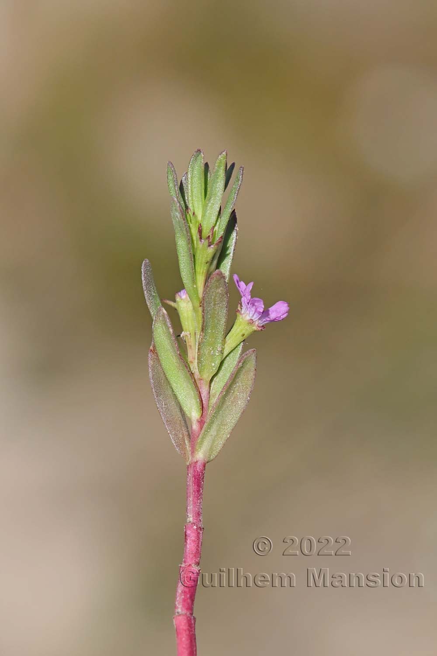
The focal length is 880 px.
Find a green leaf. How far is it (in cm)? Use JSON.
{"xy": [168, 405], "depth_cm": 8.3}
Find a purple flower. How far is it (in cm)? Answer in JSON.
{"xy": [258, 305], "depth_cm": 8.8}
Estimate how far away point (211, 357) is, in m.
0.083
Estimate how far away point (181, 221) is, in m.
0.084
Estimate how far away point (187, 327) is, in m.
0.087
